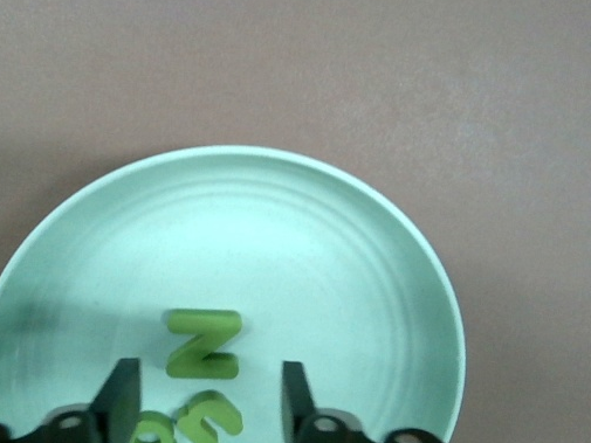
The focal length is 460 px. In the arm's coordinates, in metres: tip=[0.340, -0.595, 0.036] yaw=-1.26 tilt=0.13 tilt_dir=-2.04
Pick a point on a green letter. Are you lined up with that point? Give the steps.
Green letter: pixel (194, 360)
Spot straight below the gripper: (208, 358)
Offset right in the picture ~ -0.005 m
Offset up in the picture ~ 0.000 m
Picture right, in the arm's axes = (cos(yaw), sin(yaw)) = (cos(-1.26), sin(-1.26)) = (0.306, -0.952)
Picture up, in the arm's axes = (-sin(yaw), cos(yaw)) = (0.952, 0.306)
Move = offset right * picture right + offset up * picture up = -0.005 * (0.306, -0.952) + 0.000 * (0.952, 0.306) = (-0.002, 0.005) m
Target = tip + move = (0.340, -0.595) + (-0.002, 0.005) = (0.338, -0.590) m
Distance to move = sqrt((-0.002)**2 + 0.005**2) = 0.005 m
Lined up (within 0.02 m)? 0.005 < 0.02, so yes
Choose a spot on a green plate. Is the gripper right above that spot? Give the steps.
Green plate: pixel (270, 235)
Spot straight below the gripper: (208, 358)
Offset right in the picture ~ 0.028 m
Offset up in the picture ~ 0.052 m
Picture right, in the arm's axes = (cos(yaw), sin(yaw)) = (cos(-1.26), sin(-1.26)) = (0.306, -0.952)
Picture up, in the arm's axes = (-sin(yaw), cos(yaw)) = (0.952, 0.306)
Move = offset right * picture right + offset up * picture up = 0.028 * (0.306, -0.952) + 0.052 * (0.952, 0.306) = (0.058, -0.011) m
Target = tip + move = (0.340, -0.595) + (0.058, -0.011) = (0.398, -0.606) m
Distance to move = sqrt(0.058**2 + (-0.011)**2) = 0.059 m
Lined up (within 0.02 m)? 0.059 >= 0.02, so no
